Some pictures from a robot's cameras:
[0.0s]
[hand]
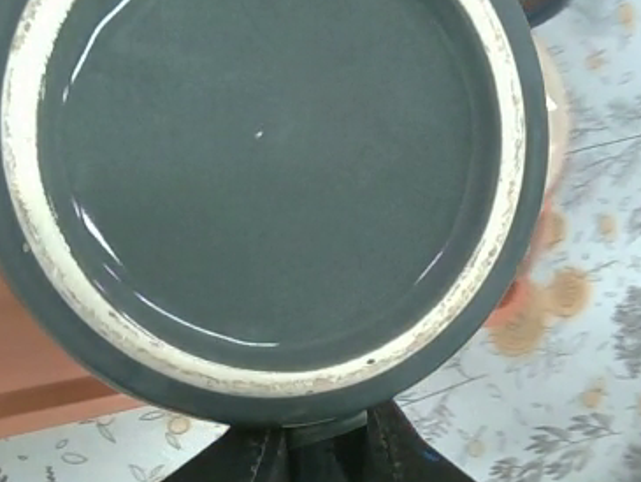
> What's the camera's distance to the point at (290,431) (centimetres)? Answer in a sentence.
The scene depth at the point at (290,431) is 11.0 cm.
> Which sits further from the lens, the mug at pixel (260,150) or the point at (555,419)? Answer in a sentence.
Of the point at (555,419) and the mug at pixel (260,150), the one farther from the camera is the point at (555,419).
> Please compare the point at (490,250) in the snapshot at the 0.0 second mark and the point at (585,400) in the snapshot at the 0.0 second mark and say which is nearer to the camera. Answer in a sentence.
Comparing how far the point at (490,250) in the snapshot at the 0.0 second mark and the point at (585,400) in the snapshot at the 0.0 second mark are from the camera, the nearer is the point at (490,250) in the snapshot at the 0.0 second mark.
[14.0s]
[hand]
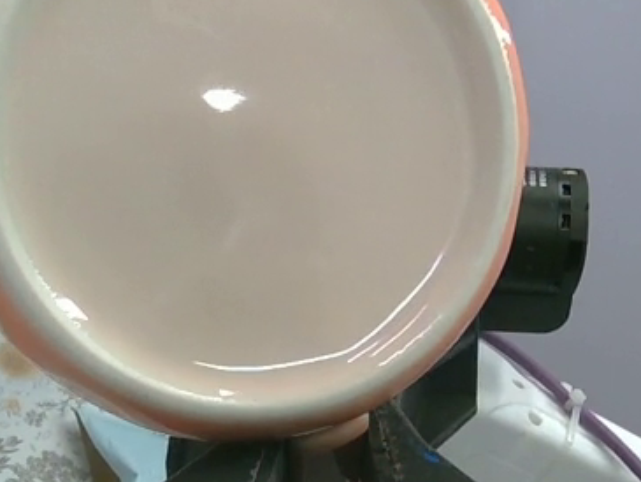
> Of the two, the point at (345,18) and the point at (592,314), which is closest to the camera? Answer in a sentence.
Between the point at (592,314) and the point at (345,18), the nearer to the camera turns out to be the point at (345,18).
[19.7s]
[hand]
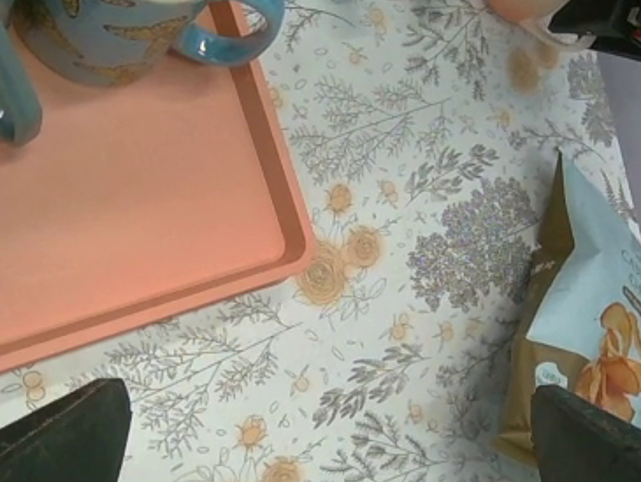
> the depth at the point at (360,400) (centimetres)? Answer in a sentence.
The z-distance from the camera to the point at (360,400) is 47.8 cm.
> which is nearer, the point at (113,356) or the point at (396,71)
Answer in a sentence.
Of the point at (113,356) and the point at (396,71), the camera is closer to the point at (113,356).
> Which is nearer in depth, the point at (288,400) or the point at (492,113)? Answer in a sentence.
Of the point at (288,400) and the point at (492,113), the one in front from the camera's view is the point at (288,400).
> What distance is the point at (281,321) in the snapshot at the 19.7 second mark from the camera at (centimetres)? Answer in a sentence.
The range from the camera to the point at (281,321) in the snapshot at the 19.7 second mark is 45.6 cm.
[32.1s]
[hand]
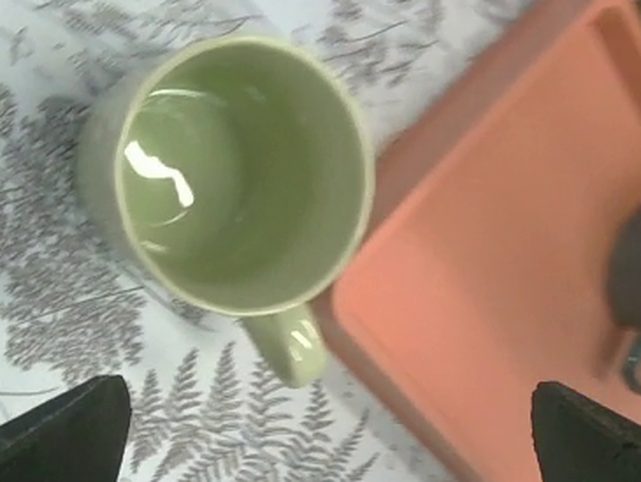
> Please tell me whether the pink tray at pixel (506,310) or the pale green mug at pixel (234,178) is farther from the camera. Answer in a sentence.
Depth comparison of the pink tray at pixel (506,310) and the pale green mug at pixel (234,178): the farther is the pink tray.
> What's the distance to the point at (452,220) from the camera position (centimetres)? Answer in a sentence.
Looking through the camera, the point at (452,220) is about 34.8 cm away.
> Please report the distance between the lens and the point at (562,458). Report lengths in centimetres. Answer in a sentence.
In camera coordinates, the point at (562,458) has a depth of 12.6 cm.
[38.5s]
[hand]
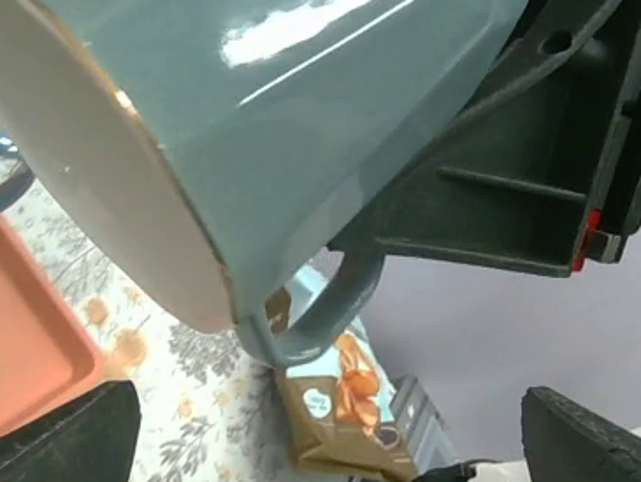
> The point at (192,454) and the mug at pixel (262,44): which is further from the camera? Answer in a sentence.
Between the mug at pixel (262,44) and the point at (192,454), the one that lies farther from the camera is the point at (192,454).
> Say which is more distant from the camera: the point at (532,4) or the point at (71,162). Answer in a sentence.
In terms of distance to the camera, between the point at (532,4) and the point at (71,162) the larger belongs to the point at (532,4).
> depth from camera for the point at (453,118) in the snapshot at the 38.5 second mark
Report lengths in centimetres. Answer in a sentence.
From the lens, the point at (453,118) in the snapshot at the 38.5 second mark is about 17.5 cm away.
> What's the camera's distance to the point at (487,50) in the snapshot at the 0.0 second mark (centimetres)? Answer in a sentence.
The scene depth at the point at (487,50) in the snapshot at the 0.0 second mark is 9.6 cm.
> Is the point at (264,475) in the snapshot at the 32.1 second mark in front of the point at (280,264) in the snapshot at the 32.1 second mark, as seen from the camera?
No.
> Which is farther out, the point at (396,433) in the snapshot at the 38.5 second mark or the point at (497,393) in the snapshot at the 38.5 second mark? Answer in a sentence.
Comparing how far the point at (396,433) in the snapshot at the 38.5 second mark and the point at (497,393) in the snapshot at the 38.5 second mark are from the camera, the farther is the point at (497,393) in the snapshot at the 38.5 second mark.
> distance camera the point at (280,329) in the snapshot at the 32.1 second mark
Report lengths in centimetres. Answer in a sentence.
The range from the camera to the point at (280,329) in the snapshot at the 32.1 second mark is 24.4 cm.
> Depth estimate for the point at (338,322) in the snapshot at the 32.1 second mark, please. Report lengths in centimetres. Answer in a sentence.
The scene depth at the point at (338,322) in the snapshot at the 32.1 second mark is 30.3 cm.
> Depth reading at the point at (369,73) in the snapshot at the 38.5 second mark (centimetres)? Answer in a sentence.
From the lens, the point at (369,73) in the snapshot at the 38.5 second mark is about 13.1 cm away.
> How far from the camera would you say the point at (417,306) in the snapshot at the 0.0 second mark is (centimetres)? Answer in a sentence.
The scene depth at the point at (417,306) in the snapshot at the 0.0 second mark is 9.8 cm.
